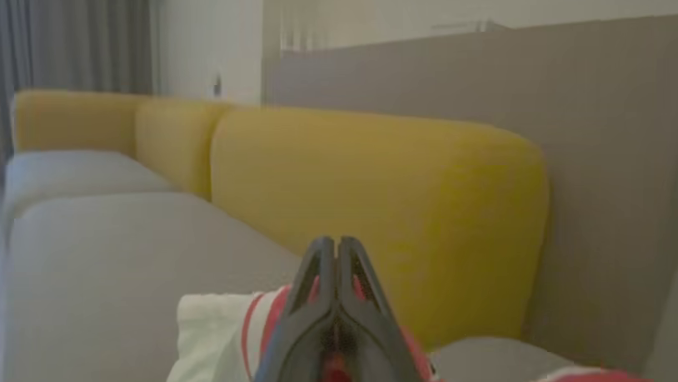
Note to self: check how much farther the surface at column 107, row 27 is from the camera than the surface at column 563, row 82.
about 7 ft
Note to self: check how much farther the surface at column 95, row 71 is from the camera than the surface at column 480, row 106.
about 7 ft
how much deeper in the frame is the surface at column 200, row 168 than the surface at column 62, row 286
about 3 ft
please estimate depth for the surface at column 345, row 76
about 4 ft
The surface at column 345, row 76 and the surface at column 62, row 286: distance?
about 3 ft
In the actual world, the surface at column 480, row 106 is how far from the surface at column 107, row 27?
about 10 ft
